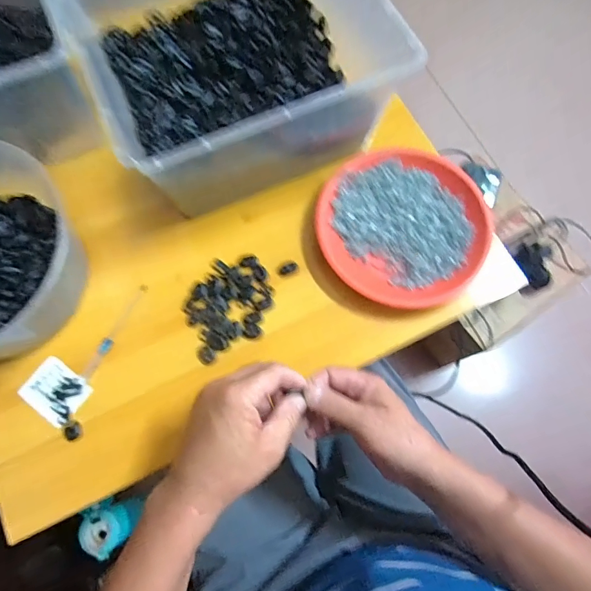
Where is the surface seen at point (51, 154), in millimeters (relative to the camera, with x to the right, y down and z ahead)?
(-308, -178, 510)

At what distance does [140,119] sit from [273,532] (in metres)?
0.498

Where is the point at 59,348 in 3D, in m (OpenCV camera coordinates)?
(-0.255, 0.057, 0.437)

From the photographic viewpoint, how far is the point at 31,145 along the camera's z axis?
0.503 metres

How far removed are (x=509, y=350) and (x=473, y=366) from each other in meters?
0.118

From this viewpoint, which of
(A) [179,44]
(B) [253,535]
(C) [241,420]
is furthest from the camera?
(A) [179,44]

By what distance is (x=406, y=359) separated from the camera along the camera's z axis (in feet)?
3.379

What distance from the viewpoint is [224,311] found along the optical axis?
0.446 m

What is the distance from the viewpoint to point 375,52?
431 millimetres

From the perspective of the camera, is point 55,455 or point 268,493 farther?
point 268,493

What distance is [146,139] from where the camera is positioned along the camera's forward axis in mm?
444

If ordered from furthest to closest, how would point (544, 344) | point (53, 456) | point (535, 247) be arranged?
point (544, 344) > point (535, 247) > point (53, 456)

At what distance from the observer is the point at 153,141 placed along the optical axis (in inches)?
17.57

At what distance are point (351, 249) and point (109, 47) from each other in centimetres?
37.8

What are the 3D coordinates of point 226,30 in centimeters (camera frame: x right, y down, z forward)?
(-8.9, -33.9, 51.7)

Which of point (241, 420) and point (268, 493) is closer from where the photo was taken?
point (241, 420)

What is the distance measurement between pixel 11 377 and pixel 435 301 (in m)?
0.458

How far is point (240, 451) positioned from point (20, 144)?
1.540ft

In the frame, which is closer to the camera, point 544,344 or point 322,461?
point 322,461

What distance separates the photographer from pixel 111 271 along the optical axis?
1.533 ft

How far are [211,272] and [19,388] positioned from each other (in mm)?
231

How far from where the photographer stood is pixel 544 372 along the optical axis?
1.162 m

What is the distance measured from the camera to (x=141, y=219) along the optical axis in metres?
0.471
